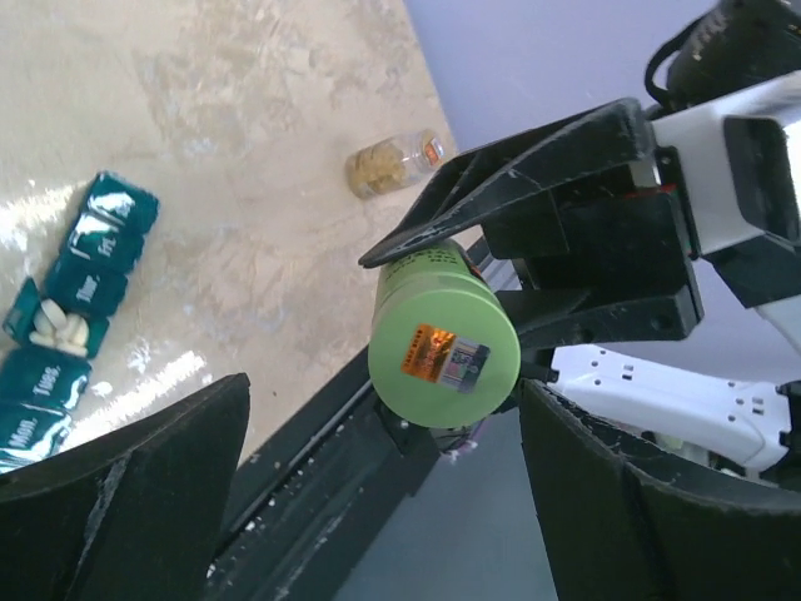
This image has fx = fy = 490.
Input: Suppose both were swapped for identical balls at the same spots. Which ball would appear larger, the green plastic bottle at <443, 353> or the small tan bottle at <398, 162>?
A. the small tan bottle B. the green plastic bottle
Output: B
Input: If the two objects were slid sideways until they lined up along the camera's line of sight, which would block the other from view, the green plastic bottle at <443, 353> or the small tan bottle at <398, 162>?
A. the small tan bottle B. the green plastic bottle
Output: B
